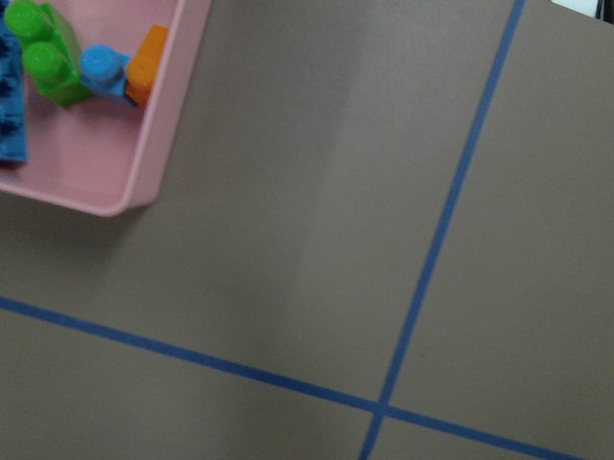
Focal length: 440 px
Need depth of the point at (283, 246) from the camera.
0.384 metres

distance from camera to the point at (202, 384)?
0.382 metres

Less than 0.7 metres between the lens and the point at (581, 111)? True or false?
true

